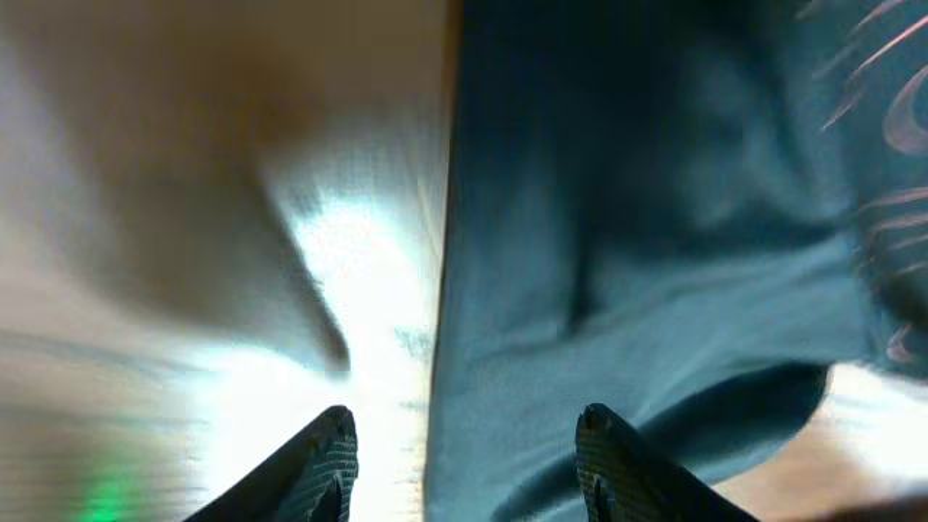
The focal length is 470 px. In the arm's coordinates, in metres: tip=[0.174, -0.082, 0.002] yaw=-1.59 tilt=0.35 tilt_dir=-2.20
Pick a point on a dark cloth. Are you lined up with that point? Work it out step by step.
Dark cloth: pixel (653, 290)
Spot straight below the gripper: (442, 363)
Error right in the picture ≈ 0.054 m
Error up in the picture ≈ 0.009 m
Picture right, in the arm's axes = (cos(yaw), sin(yaw)) = (cos(-1.59), sin(-1.59)) = (-0.019, -1.000)
Picture up, in the arm's axes = (-sin(yaw), cos(yaw)) = (1.000, -0.019)
Move = error right × picture right + error up × picture up = 0.054 × (-0.019, -1.000) + 0.009 × (1.000, -0.019) = (0.008, -0.054) m
Goal = tip + move = (0.174, -0.082) + (0.008, -0.054) = (0.182, -0.136) m
Distance to move = √(0.008² + (-0.054)²) = 0.055 m
Lined up (within 0.02 m)? 0.055 ≥ 0.02, so no
